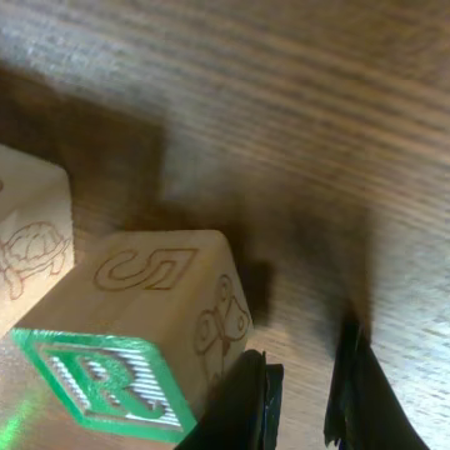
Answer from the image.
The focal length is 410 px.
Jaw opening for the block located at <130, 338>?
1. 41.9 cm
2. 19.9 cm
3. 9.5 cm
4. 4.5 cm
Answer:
4.
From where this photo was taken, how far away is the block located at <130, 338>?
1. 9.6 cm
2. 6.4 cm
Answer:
2.
